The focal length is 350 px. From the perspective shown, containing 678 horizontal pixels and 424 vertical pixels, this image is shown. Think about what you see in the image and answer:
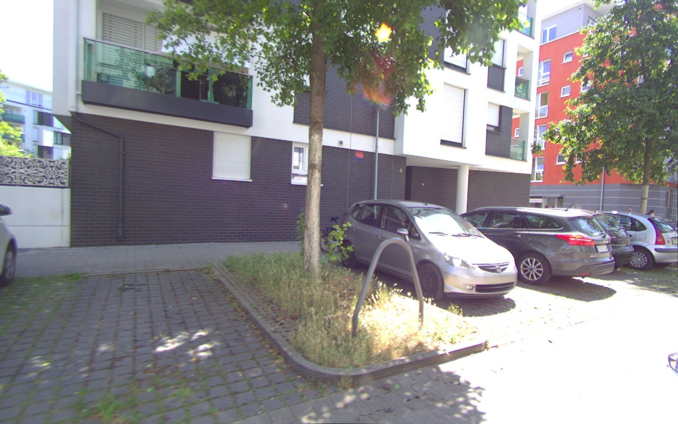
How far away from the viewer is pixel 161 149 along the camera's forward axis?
8.99 metres

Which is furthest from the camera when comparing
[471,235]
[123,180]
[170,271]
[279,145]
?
[279,145]

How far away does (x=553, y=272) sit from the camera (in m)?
6.76

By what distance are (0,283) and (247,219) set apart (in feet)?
18.8

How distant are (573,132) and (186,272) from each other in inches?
511

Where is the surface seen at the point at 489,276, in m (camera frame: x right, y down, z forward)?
(2.19, 0.88, 5.15)

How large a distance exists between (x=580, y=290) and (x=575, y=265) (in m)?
0.50

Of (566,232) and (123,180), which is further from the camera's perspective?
(123,180)

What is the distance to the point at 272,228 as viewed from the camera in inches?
422

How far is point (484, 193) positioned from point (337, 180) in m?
8.78

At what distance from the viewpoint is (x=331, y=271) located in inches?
227

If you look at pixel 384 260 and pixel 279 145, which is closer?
pixel 384 260

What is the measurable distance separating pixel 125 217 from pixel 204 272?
3.87 m

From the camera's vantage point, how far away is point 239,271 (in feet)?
20.5

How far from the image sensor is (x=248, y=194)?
10209mm

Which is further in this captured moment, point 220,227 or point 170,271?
point 220,227

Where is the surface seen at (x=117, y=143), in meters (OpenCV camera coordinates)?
(-5.44, -1.66, 8.44)

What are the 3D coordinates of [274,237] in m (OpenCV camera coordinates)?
(-2.06, 0.69, 10.71)

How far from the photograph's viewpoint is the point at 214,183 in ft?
31.9

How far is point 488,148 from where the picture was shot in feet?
51.7

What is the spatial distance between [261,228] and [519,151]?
13.4m

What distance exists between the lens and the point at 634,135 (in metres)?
11.4

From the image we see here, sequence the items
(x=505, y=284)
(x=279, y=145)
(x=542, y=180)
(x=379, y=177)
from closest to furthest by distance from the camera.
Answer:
(x=505, y=284) < (x=279, y=145) < (x=379, y=177) < (x=542, y=180)
